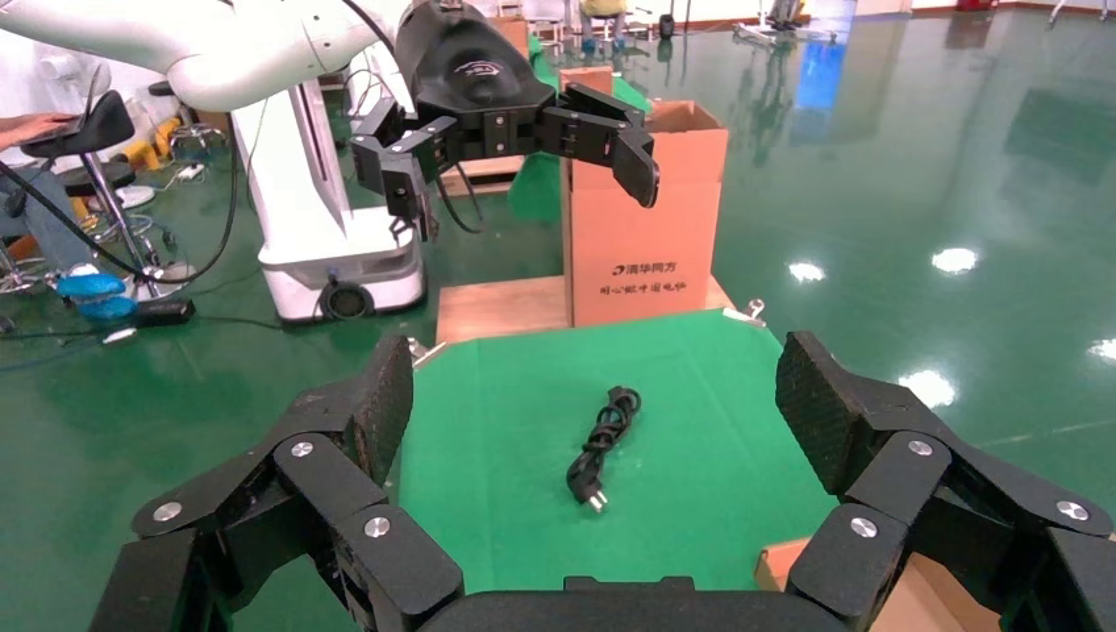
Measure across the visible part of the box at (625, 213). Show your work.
Real span ~ 40.0 cm
Endpoints: (564, 216), (718, 209)
Span in pixels = sqrt((718 - 564)**2 + (216 - 209)**2) = 154 px
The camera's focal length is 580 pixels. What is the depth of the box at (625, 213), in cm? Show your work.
Depth = focal length * real span / span in pixels = 580 * 40.0 / 154 = 150.6 cm
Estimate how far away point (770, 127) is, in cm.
350.9
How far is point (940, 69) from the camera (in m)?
4.33
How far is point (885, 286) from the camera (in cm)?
208.8
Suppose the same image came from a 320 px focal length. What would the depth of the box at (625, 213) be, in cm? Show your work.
Depth = focal length * real span / span in pixels = 320 * 40.0 / 154 = 83.1 cm
